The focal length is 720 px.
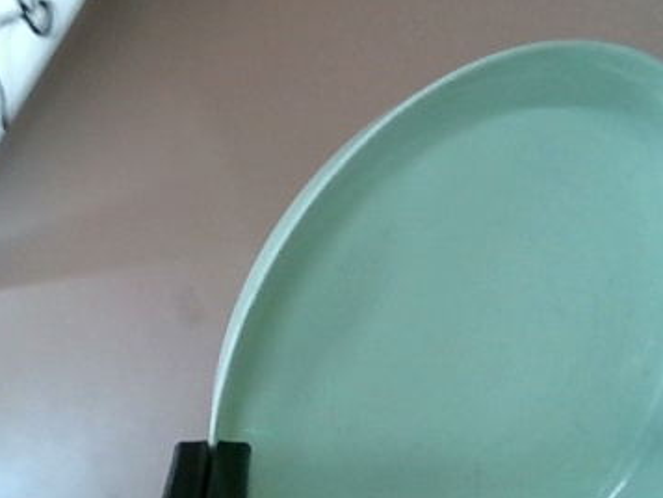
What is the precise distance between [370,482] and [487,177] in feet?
0.277

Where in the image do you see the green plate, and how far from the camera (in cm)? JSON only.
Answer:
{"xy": [509, 337], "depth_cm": 20.2}

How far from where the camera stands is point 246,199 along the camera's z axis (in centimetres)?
47.7

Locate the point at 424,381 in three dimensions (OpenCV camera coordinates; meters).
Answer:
(0.024, 0.035, 0.194)

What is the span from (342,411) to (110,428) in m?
0.526

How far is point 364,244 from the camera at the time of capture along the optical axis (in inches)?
6.77

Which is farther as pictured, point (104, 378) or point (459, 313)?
point (104, 378)

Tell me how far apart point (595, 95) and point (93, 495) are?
2.153 feet

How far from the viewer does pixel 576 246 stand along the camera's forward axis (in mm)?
200

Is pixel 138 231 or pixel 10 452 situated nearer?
pixel 138 231

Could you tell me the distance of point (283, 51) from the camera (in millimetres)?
431

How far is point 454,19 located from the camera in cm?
35.1

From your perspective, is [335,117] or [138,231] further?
[138,231]

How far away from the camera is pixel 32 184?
2.287 ft

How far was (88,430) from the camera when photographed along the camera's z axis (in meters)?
0.686

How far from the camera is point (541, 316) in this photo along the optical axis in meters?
0.204

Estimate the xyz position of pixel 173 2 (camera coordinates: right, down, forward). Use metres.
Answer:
(-0.113, -0.176, 0.497)

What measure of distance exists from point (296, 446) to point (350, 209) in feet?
0.198
